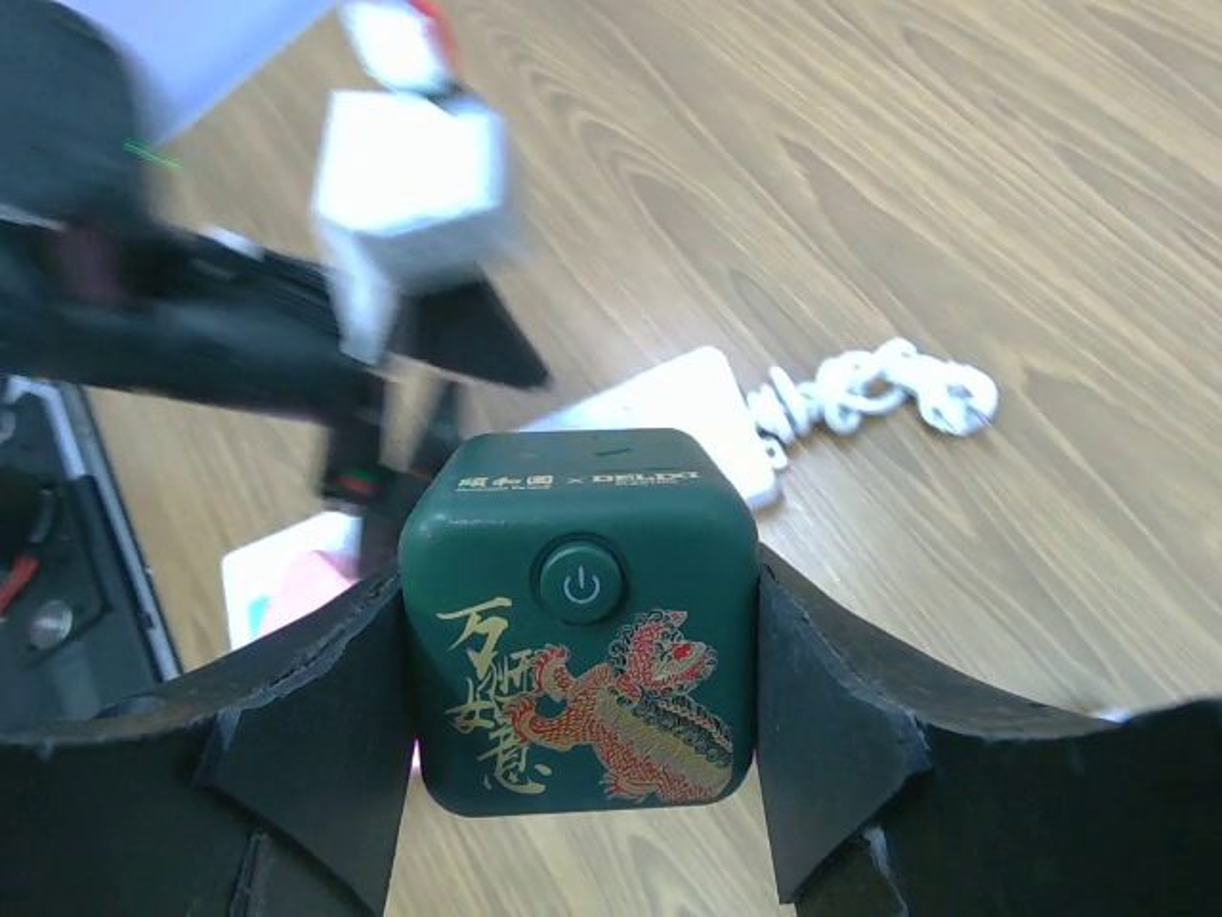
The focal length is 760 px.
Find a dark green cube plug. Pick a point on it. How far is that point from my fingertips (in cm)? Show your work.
Where the fingertips would meet: pixel (588, 561), depth ≈ 14.9 cm
Dark green cube plug: pixel (579, 564), depth ≈ 11.4 cm
Ahead = object depth - fingertip depth = 11.4 - 14.9 = -3.5 cm
Right of the fingertips ≈ 0.0 cm
Down from the fingertips ≈ -0.4 cm
Distance = √(ahead² + right² + down²) = √((-3.5)² + 0.0² + (-0.4)²) = 3.5 cm
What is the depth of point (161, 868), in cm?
6.1
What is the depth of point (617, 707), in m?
0.120
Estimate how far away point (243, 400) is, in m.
0.247
